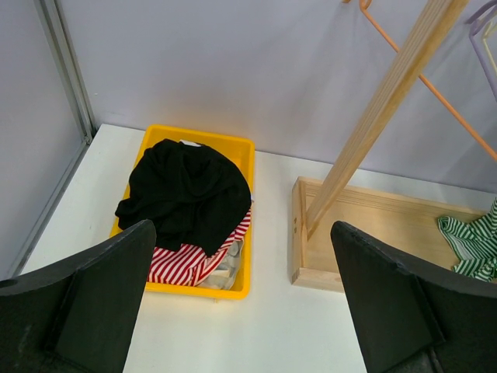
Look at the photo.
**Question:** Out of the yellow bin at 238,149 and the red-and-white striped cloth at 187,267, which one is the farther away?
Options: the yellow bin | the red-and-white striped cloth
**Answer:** the yellow bin

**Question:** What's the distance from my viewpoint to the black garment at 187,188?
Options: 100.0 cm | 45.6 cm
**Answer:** 45.6 cm

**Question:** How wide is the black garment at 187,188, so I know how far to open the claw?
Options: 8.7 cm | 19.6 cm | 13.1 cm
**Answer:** 19.6 cm

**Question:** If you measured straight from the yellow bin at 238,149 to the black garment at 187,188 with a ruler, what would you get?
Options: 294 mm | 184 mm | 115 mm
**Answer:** 294 mm

